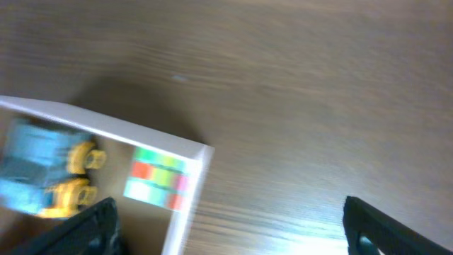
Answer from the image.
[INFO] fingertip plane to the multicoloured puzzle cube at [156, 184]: 10.1 cm
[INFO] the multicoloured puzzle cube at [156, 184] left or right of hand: Left
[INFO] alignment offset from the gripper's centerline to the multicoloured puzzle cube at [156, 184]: Left: 6.4 cm / down: 6.8 cm
